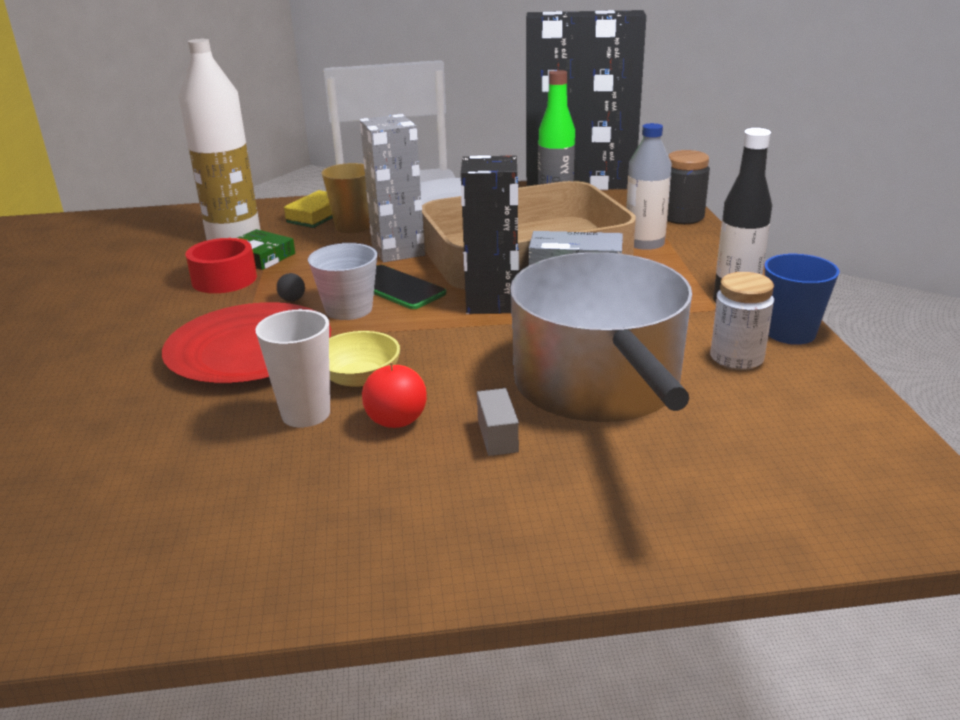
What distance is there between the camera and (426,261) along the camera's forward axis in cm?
133.3

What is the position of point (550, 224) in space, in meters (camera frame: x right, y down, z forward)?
(0.117, -0.225, 1.444)

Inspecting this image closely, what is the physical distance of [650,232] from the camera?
133.5 centimetres

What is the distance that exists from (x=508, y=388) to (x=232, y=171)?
633 millimetres

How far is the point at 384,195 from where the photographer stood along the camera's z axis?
4.211 feet

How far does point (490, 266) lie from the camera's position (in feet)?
3.735

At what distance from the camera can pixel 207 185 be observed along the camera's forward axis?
1.358 meters

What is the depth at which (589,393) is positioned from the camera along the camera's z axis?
92.7 centimetres

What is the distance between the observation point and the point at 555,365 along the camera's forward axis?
3.040ft

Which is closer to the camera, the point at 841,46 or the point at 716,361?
the point at 716,361

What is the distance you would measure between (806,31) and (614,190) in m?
2.005

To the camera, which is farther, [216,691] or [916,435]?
[216,691]

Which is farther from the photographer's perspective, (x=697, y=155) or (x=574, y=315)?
(x=697, y=155)

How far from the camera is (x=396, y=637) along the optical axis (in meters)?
0.693

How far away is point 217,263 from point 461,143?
3.142 m

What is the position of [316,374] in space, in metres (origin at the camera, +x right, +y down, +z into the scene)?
(-0.173, 0.015, 0.922)

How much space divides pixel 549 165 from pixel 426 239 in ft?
0.867
